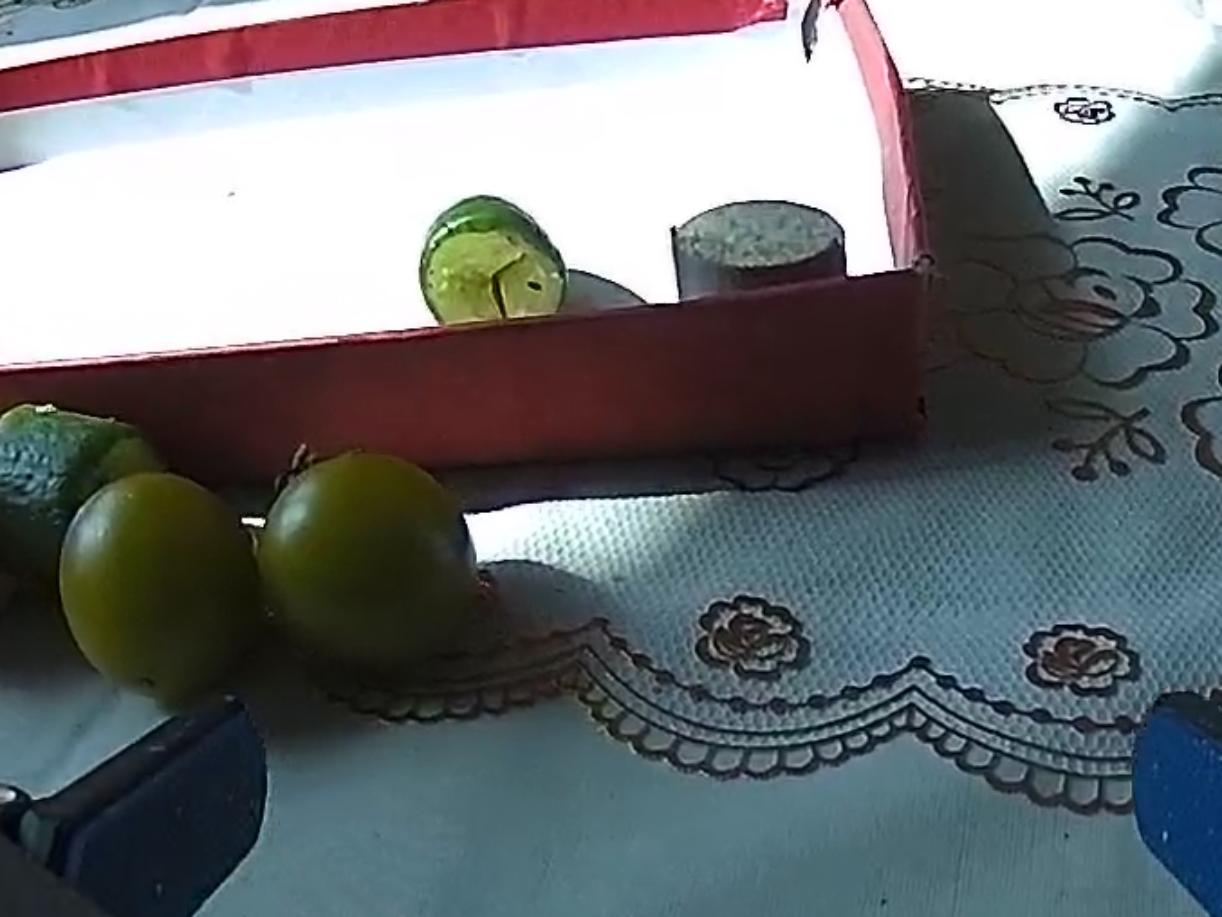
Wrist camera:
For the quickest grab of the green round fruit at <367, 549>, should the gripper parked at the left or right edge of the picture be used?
left

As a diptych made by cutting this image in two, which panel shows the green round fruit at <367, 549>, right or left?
left

